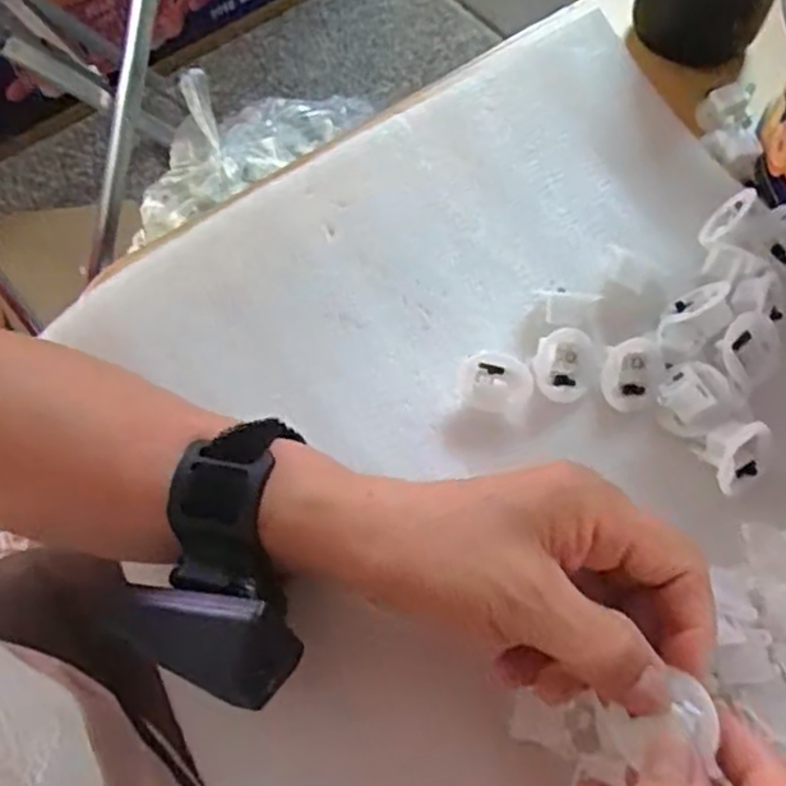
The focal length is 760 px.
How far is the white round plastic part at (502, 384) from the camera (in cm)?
33.9
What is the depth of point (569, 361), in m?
0.331
